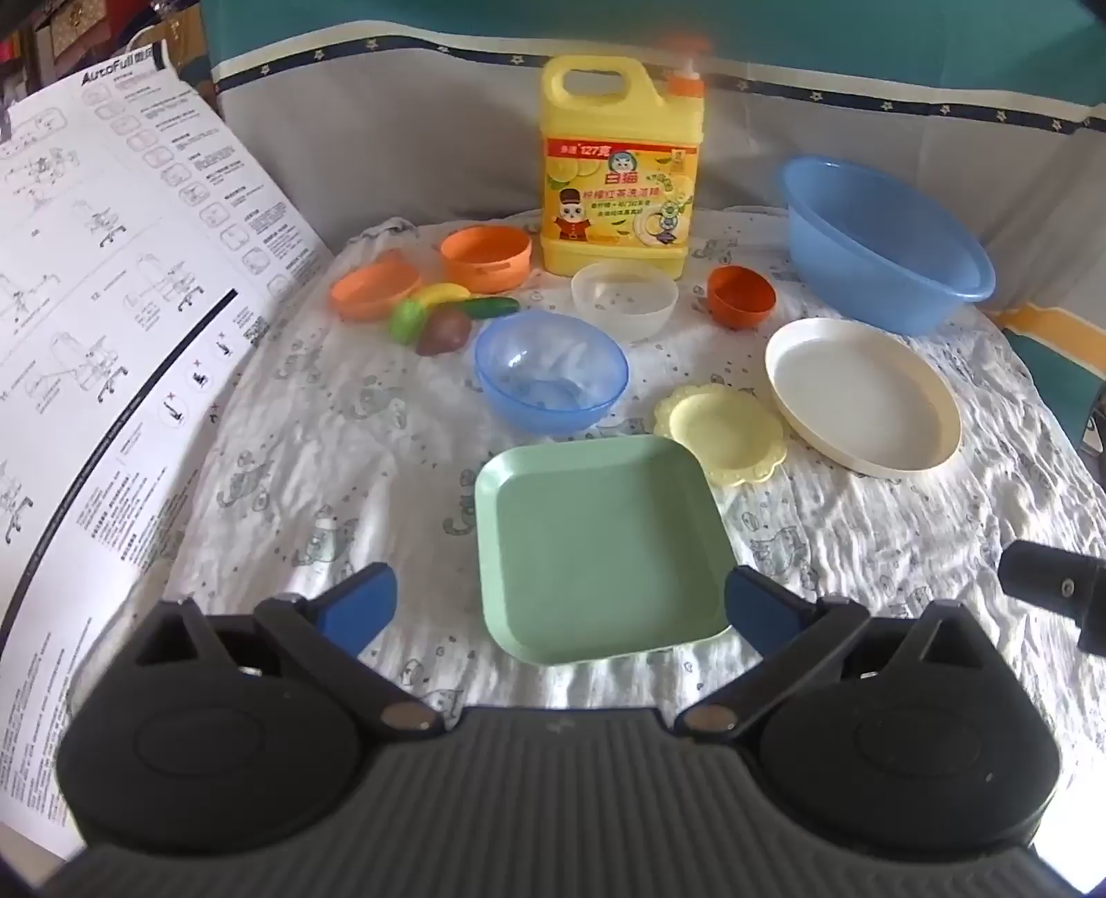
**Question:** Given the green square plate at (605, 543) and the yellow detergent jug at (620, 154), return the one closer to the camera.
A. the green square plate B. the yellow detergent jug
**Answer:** A.

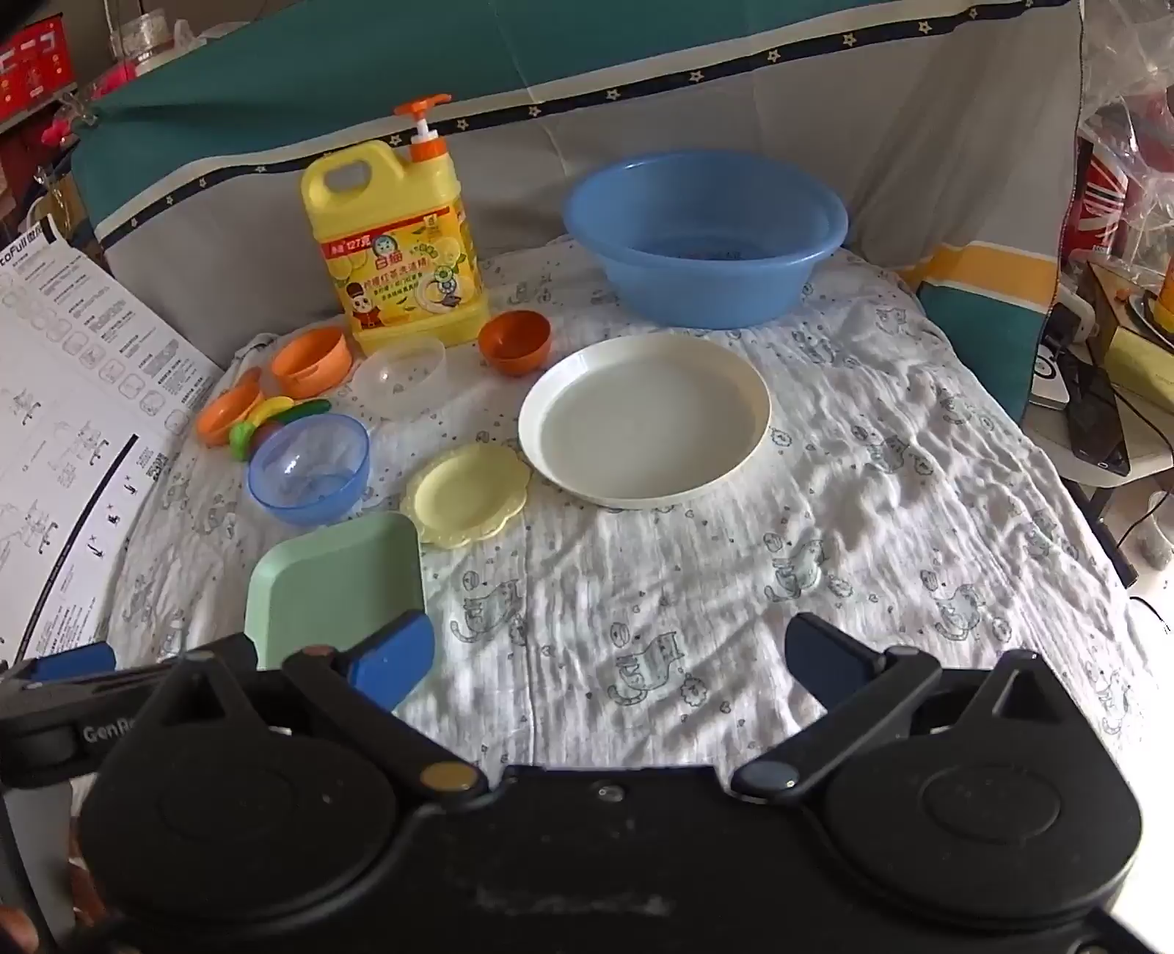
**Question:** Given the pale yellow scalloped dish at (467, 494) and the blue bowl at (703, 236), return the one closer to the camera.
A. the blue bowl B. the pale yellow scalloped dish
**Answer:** B.

